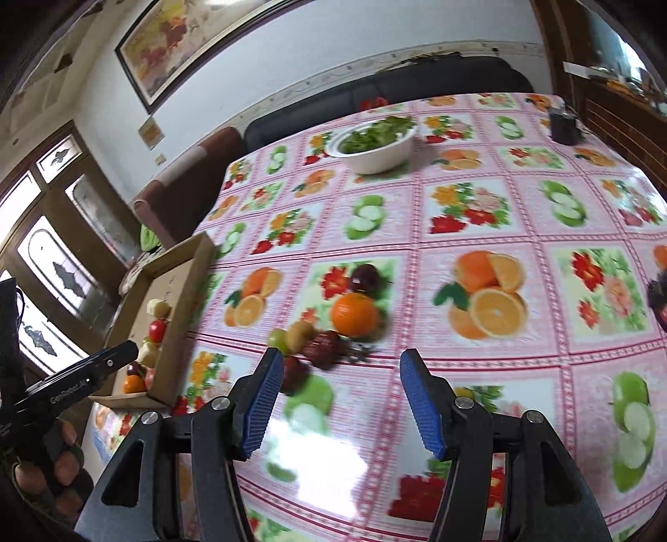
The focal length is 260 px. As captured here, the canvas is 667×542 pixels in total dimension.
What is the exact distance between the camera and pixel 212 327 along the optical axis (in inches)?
11.14

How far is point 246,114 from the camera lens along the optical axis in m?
1.529

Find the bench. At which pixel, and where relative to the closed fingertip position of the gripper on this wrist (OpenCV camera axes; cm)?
(521, 375), offset (11.9, 2.2, 0.2)

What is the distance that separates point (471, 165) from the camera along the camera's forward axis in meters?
0.299

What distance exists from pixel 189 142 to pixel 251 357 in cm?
240.8

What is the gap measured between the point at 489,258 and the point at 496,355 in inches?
3.66

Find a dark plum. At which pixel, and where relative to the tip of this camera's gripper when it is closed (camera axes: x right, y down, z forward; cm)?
(365,276), offset (2.0, -4.5, 8.7)

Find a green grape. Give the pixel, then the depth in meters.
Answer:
(277, 338), 0.211 meters

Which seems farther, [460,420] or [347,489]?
[347,489]

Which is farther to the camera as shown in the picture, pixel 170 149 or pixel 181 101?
pixel 170 149

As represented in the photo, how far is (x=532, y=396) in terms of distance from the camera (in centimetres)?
11.9

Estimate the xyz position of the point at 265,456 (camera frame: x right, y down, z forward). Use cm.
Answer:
(-5.7, 12.8, 15.8)

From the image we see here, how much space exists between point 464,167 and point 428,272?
0.197 m

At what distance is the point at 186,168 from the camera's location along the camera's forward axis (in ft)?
4.053

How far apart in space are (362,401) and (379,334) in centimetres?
5.5

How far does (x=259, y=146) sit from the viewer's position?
1.476 meters

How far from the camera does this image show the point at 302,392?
0.188 meters

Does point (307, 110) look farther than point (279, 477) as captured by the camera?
Yes

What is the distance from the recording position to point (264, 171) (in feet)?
1.738

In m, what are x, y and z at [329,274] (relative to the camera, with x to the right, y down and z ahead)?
(-0.011, -0.013, 0.266)
